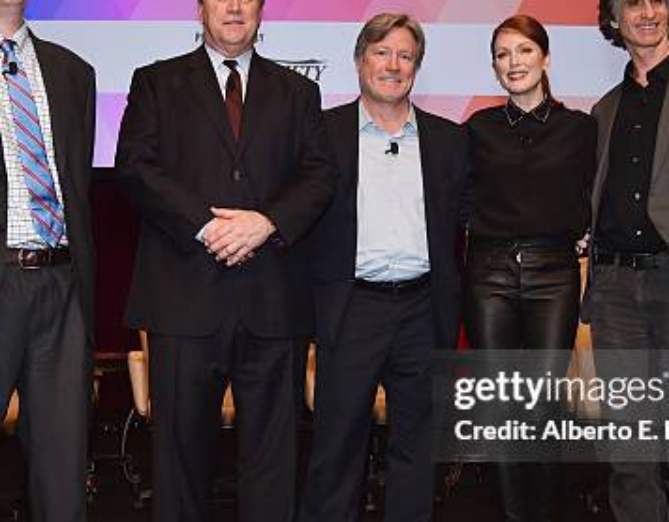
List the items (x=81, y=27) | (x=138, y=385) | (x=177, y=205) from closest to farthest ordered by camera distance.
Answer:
(x=177, y=205) → (x=138, y=385) → (x=81, y=27)

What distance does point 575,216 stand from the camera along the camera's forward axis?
2857 millimetres

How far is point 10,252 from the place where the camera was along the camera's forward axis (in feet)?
7.80

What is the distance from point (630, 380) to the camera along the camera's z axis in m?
2.79

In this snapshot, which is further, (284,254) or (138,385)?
(138,385)

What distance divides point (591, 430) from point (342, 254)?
2543 millimetres

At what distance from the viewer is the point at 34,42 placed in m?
2.57

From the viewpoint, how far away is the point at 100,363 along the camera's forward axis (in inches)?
176

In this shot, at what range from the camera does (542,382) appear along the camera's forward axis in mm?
2755

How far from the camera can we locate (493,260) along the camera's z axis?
2829mm

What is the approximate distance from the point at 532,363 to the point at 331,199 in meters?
0.70

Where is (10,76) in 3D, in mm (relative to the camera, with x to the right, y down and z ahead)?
(-780, -445, 2462)

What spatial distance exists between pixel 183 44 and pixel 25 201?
9.34 feet

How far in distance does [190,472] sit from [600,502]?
6.93ft

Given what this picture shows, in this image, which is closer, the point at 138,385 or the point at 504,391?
the point at 504,391

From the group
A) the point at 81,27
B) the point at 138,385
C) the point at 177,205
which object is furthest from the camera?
the point at 81,27

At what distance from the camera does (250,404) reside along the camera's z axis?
2671 millimetres

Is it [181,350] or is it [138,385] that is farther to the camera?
[138,385]

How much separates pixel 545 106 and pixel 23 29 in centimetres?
143

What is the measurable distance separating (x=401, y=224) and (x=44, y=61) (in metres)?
1.04

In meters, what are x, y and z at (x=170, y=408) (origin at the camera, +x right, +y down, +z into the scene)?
(-0.42, 0.38, 2.62)

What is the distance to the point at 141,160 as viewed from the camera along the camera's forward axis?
263 cm

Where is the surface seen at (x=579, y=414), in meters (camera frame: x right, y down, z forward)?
(1.01, 0.63, 4.24)
